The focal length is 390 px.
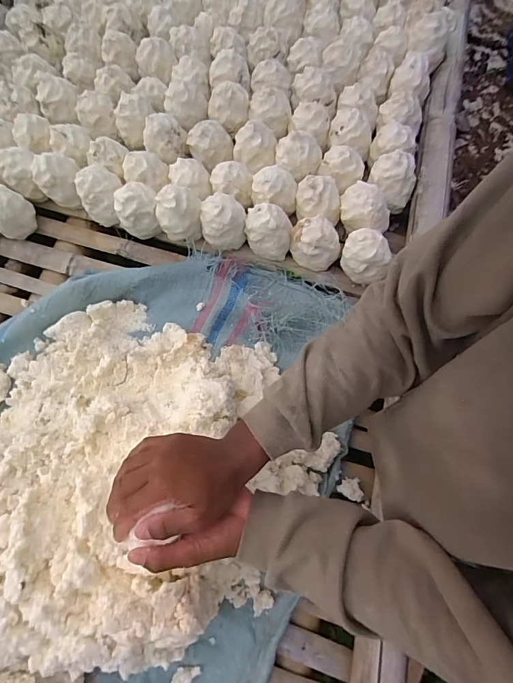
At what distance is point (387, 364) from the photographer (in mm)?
390

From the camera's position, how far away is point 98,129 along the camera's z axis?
796mm

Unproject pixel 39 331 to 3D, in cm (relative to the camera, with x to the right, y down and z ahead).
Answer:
(-39.8, -1.8, 71.0)

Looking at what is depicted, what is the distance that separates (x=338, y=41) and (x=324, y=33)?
0.151ft

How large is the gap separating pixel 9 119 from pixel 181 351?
0.61m

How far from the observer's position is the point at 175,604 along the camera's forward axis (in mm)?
466

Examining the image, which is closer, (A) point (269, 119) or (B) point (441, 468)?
(B) point (441, 468)

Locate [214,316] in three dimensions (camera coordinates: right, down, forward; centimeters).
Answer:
(-7.9, -4.7, 72.9)

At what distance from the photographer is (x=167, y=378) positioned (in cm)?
68.5

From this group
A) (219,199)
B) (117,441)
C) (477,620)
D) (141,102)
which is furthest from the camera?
(141,102)

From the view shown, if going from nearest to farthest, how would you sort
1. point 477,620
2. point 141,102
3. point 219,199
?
point 477,620
point 219,199
point 141,102

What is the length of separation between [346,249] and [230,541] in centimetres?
52.2

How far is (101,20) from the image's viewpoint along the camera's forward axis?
85.7cm

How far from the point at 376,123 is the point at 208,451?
78.1 cm

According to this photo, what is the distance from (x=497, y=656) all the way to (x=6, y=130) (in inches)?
41.54

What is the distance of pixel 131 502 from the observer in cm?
37.3

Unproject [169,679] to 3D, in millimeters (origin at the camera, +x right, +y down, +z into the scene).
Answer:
(-128, 497, 569)

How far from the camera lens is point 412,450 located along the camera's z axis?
39.1 centimetres

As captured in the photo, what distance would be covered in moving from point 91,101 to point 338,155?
1.633 ft

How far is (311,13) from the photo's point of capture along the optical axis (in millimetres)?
853

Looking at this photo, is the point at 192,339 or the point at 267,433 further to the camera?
the point at 192,339

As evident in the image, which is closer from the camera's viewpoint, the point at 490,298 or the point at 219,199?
the point at 490,298

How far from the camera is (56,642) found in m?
0.47
